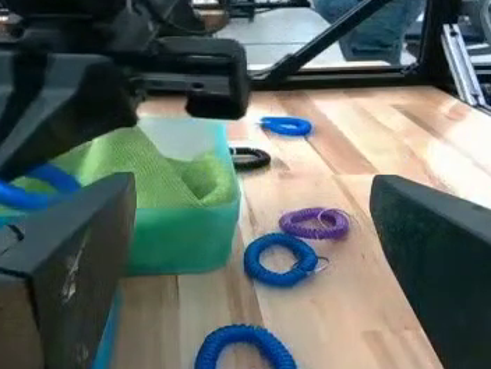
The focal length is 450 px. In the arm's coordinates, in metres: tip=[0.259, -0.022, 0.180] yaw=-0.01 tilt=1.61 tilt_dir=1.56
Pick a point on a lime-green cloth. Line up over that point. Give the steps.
Lime-green cloth: at (177, 185)
Going straight down, the gripper lands: below the image
Error right in the image: about -0.033 m
Error up in the image: about 0.172 m
Image right, in the arm's axes = (cos(yaw), sin(yaw)) = (cos(-0.01), sin(-0.01)) = (1.000, -0.010)
Image up, in the arm's axes = (-sin(yaw), cos(yaw)) = (0.010, 1.000)
Move = error right * image right + error up * image up = -0.033 * (1.000, -0.010) + 0.172 * (0.010, 1.000) = (-0.031, 0.172) m
New position = tip + move = (0.259, -0.022) + (-0.031, 0.172) = (0.228, 0.150) m
Length of the move = sqrt((-0.031)^2 + 0.172^2) = 0.175 m
Lined up before moving (within 0.02 m)? 0.175 >= 0.02, so no
